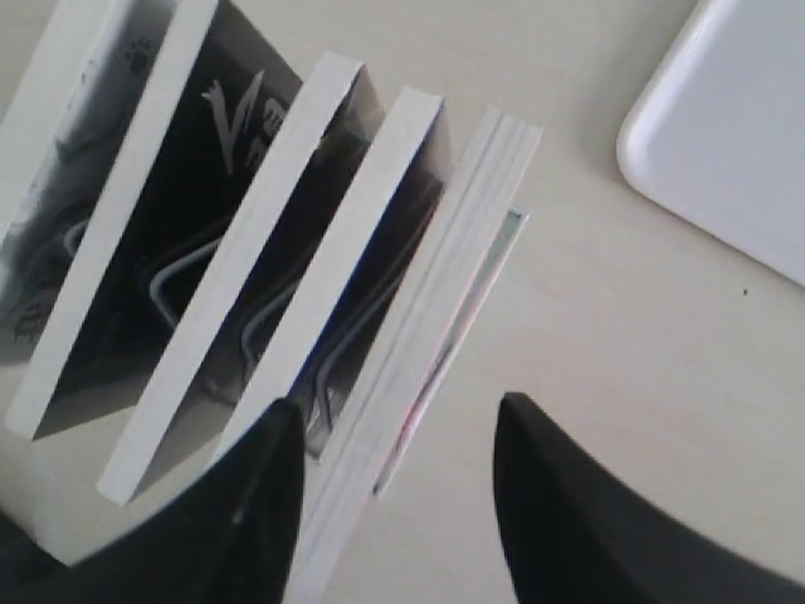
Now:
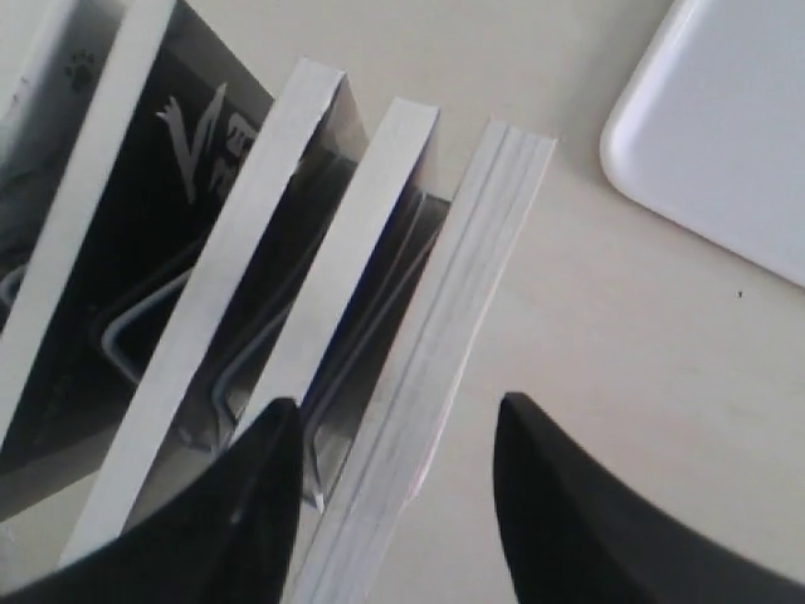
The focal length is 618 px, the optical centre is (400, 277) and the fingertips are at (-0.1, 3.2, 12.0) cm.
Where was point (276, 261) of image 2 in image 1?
[301, 227]
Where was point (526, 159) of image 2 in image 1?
[516, 145]
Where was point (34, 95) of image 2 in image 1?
[99, 74]
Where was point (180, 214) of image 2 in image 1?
[220, 182]
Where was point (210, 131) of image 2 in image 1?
[248, 112]
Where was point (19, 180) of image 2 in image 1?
[84, 147]
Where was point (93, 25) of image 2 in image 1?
[150, 16]
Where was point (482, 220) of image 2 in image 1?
[473, 198]
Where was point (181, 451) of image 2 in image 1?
[204, 403]
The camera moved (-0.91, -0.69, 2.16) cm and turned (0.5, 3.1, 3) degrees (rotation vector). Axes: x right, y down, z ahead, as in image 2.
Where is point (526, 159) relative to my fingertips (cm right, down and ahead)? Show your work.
Match in image 1: (516, 145)
Lens distortion: small
Without the rotation = (516, 145) rotated by (-0.5, -3.1, -3) degrees = (475, 147)
Shift in x = 475 - 526 = -51 px
Pixels from centre = 475 - 400 = 75 px
Depth = (focal length * move right - pixels from centre * move ahead) / shift = (618 * (-0.91) - 75 * 2.16) / (-51) = (-562.38 - 162) / (-51) = -724.38 / (-51) = 14.2 cm
Right of the camera = (x - centre x) * depth / focal length = (526 - 400) * 14.2 / 618 = 2.9 cm
Down from the camera = (y - centre y) * depth / focal length = (159 - 277) * 14.2 / 618 = -2.7 cm
Offset = (right, down, depth) - fingertips = (2.9, -2.7, 14.2) - (-0.1, 3.2, 12.0) = (3.0, -5.9, 2.2) cm
Is that point where the fingertips would close? no
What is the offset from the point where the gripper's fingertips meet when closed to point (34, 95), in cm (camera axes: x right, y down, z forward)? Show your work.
Match in image 1: (99, 74)
Lens distortion: small
Without the rotation = (99, 74) rotated by (-0.5, -3.1, -3) degrees = (47, 91)
Shift in x = 47 - 34 = 13 px
Pixels from centre = 47 - 400 = -353 px
Depth = (focal length * move right - pixels from centre * move ahead) / shift = (618 * (-0.91) - (-353) * 2.16) / 13 = (-562.38 - (-762.48)) / 13 = 200.1 / 13 = 15.4 cm
Right of the camera = (x - centre x) * depth / focal length = (34 - 400) * 15.4 / 618 = -9.1 cm
Down from the camera = (y - centre y) * depth / focal length = (95 - 277) * 15.4 / 618 = -4.5 cm
Offset = (right, down, depth) - fingertips = (-9.1, -4.5, 15.4) - (-0.1, 3.2, 12.0) = (-9.0, -7.7, 3.4) cm
Is that point where the fingertips would close? no
